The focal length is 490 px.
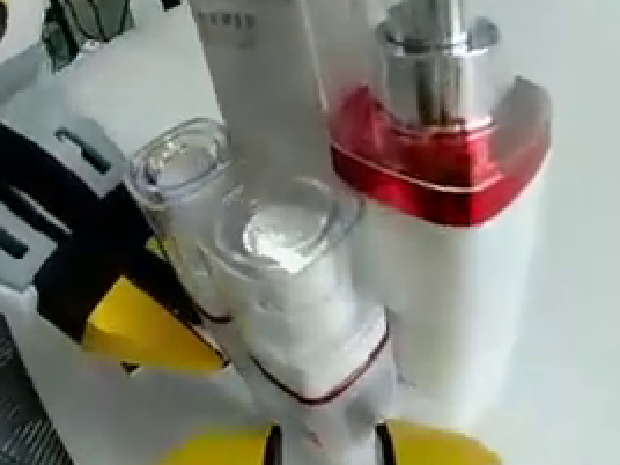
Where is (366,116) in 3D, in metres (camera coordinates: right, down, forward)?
(0.010, -0.021, 0.087)

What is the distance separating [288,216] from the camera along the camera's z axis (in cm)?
9.1

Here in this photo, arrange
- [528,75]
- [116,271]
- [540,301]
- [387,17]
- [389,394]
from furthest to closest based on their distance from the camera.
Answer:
[528,75] > [540,301] > [116,271] > [389,394] > [387,17]

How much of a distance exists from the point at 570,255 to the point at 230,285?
178mm

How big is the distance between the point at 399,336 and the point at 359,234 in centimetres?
3.4

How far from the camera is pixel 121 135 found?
1.252 feet

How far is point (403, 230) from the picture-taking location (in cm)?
8.9

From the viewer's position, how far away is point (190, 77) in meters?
0.433

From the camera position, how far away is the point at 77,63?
561 mm

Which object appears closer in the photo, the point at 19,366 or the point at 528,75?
the point at 19,366

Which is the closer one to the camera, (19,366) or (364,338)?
(364,338)

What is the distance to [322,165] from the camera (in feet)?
0.335

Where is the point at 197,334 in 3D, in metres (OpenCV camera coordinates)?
(-0.037, 0.034, 0.156)

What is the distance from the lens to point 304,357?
9.9cm

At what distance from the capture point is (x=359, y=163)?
0.285 ft

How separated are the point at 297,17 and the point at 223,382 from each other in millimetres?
159

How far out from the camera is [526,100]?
0.079 meters

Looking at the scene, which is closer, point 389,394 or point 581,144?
point 389,394

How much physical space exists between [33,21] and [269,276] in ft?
0.426

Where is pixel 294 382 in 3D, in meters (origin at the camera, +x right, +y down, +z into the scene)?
(-0.003, 0.033, 0.104)

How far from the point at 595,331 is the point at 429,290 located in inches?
5.03

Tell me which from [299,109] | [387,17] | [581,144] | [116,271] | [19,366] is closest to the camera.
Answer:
[387,17]

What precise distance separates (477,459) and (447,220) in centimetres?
4.7
